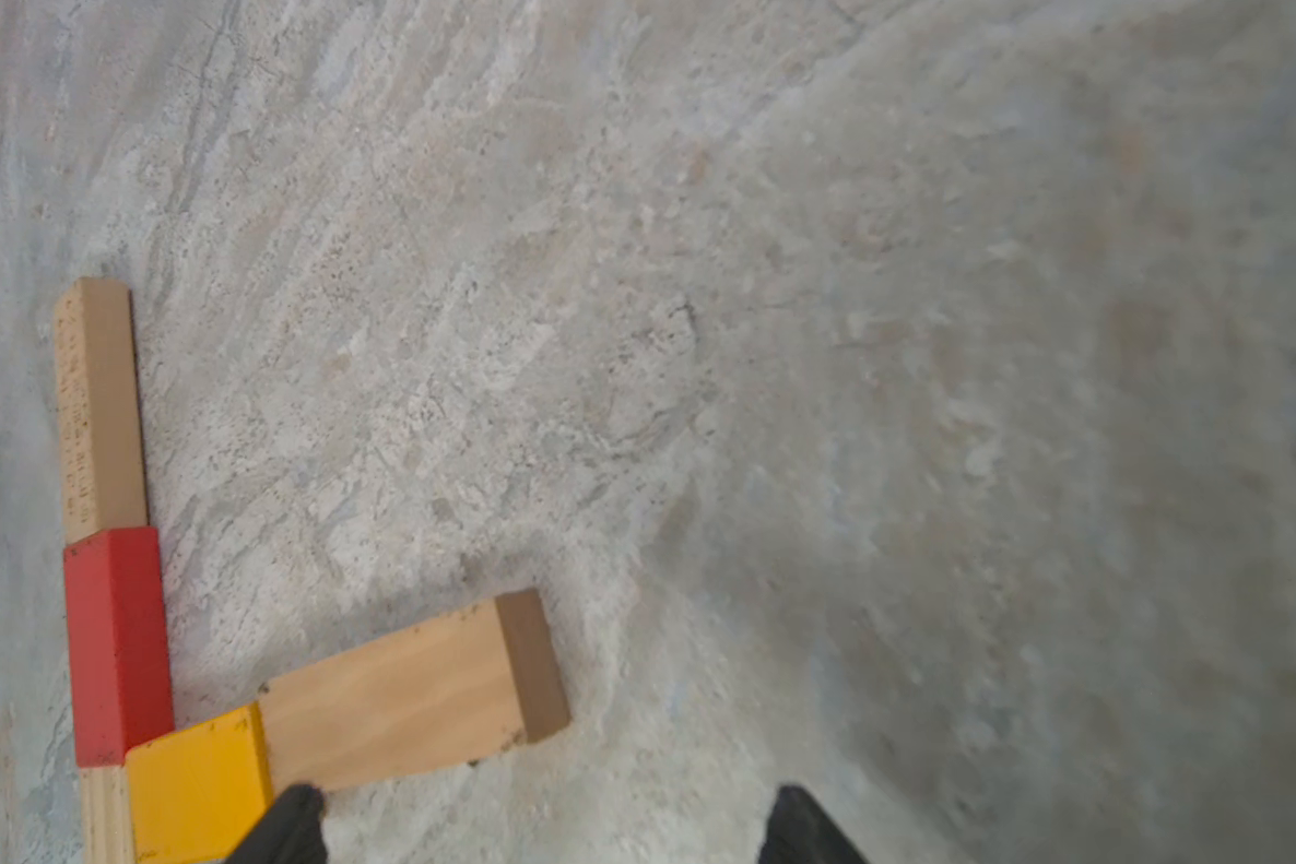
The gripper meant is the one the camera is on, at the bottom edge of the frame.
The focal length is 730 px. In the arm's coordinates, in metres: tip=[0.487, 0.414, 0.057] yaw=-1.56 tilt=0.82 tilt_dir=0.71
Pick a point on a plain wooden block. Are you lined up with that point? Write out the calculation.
Plain wooden block: pixel (447, 693)
Going straight down, the gripper lands at: (674, 754)
Gap right in the image ≈ -0.039 m
Gap up in the image ≈ 0.007 m
Image right, in the arm's axes = (cos(yaw), sin(yaw)) = (cos(-1.56), sin(-1.56)) = (0.011, -1.000)
Image up, in the arm's axes = (-sin(yaw), cos(yaw)) = (1.000, 0.011)
Move = gap right × image right + gap up × image up = -0.039 × (0.011, -1.000) + 0.007 × (1.000, 0.011) = (0.007, 0.039) m
Goal = tip + move = (0.487, 0.414) + (0.007, 0.039) = (0.494, 0.453) m
Distance to move = √(0.007² + 0.039²) = 0.040 m
Lined up (within 0.02 m)? 0.040 ≥ 0.02, so no
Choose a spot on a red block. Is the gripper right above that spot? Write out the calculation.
Red block: pixel (112, 565)
Going straight down, the gripper lands at: (674, 754)
Gap right in the image ≈ -0.167 m
Gap up in the image ≈ 0.024 m
Image right, in the arm's axes = (cos(yaw), sin(yaw)) = (cos(-1.56), sin(-1.56)) = (0.011, -1.000)
Image up, in the arm's axes = (-sin(yaw), cos(yaw)) = (1.000, 0.011)
Move = gap right × image right + gap up × image up = -0.167 × (0.011, -1.000) + 0.024 × (1.000, 0.011) = (0.022, 0.167) m
Goal = tip + move = (0.487, 0.414) + (0.022, 0.167) = (0.509, 0.581) m
Distance to move = √(0.022² + 0.167²) = 0.168 m
Lined up (within 0.02 m)? 0.168 ≥ 0.02, so no
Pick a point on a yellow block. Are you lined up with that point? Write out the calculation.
Yellow block: pixel (199, 774)
Going straight down, the gripper lands at: (674, 754)
Gap right in the image ≈ -0.118 m
Gap up in the image ≈ -0.021 m
Image right, in the arm's axes = (cos(yaw), sin(yaw)) = (cos(-1.56), sin(-1.56)) = (0.011, -1.000)
Image up, in the arm's axes = (-sin(yaw), cos(yaw)) = (1.000, 0.011)
Move = gap right × image right + gap up × image up = -0.118 × (0.011, -1.000) + (-0.021) × (1.000, 0.011) = (-0.022, 0.118) m
Goal = tip + move = (0.487, 0.414) + (-0.022, 0.118) = (0.465, 0.532) m
Distance to move = √((-0.022)² + 0.118²) = 0.120 m
Lined up (within 0.02 m)? 0.120 ≥ 0.02, so no
